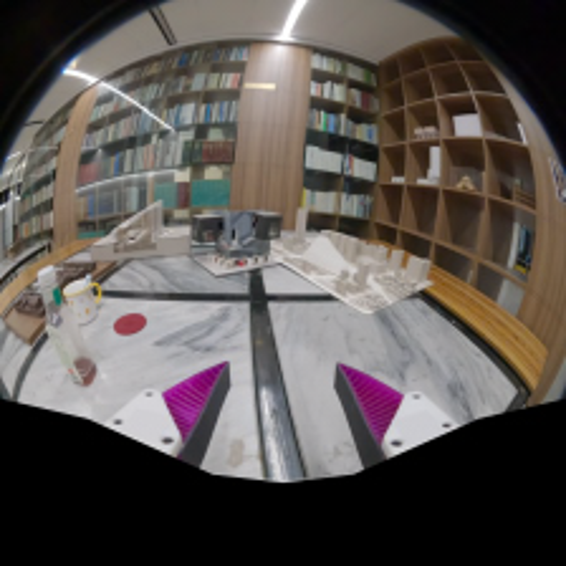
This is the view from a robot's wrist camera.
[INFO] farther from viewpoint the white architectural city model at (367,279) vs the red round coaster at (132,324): the white architectural city model
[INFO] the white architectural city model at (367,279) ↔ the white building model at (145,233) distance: 99.7cm
